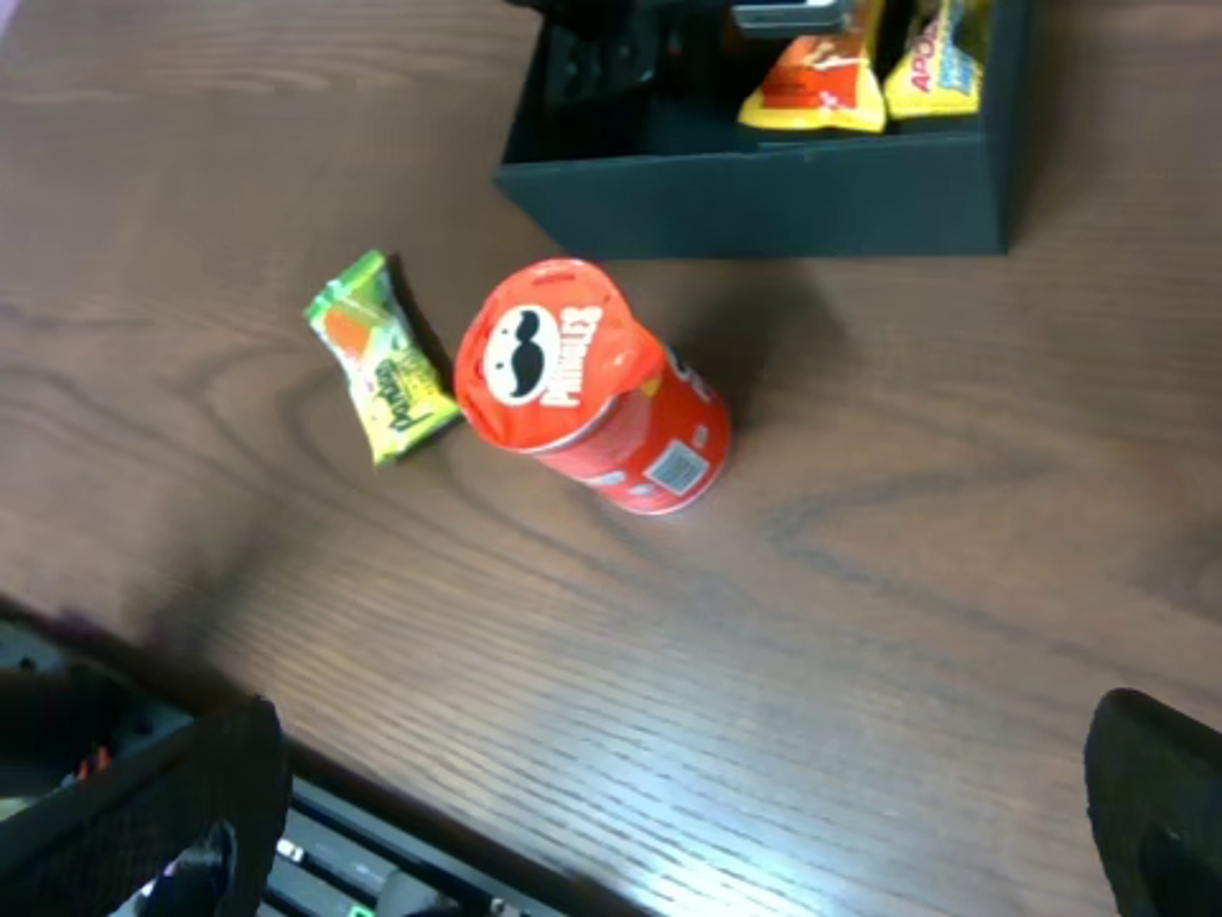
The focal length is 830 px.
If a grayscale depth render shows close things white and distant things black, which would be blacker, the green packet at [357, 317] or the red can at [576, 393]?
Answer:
The green packet.
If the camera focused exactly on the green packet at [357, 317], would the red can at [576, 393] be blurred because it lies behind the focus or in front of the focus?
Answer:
In front of the focus.
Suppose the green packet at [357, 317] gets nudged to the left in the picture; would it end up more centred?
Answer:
No.
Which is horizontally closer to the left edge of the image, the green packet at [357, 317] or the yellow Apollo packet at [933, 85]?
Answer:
The green packet.
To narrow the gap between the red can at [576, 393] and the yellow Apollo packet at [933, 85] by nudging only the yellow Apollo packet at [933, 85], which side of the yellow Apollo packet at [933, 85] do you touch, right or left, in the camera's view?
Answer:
Right.
